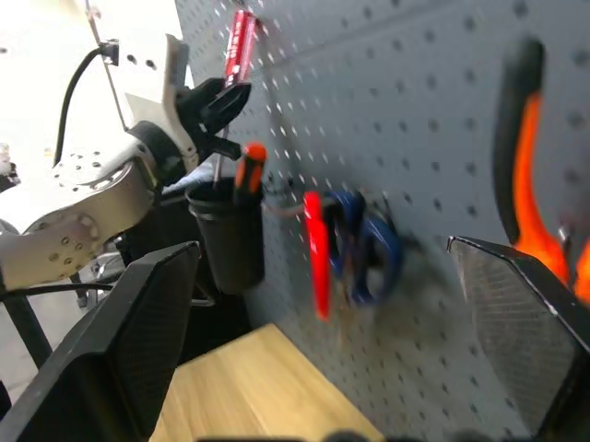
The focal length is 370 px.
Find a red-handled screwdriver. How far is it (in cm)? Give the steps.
Location: (251, 166)
Edges: (243, 203), (255, 142)
Size in pixels = √((255 − 243)² + (203 − 142)²) = 62 px
Physical size ≈ 6.1 cm
Distance from the camera = focal length × physical size / size in pixels = 370 × 6.1 / 62 = 36.4 cm
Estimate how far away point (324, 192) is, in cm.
33.4
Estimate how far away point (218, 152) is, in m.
0.341
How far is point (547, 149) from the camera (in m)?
0.161
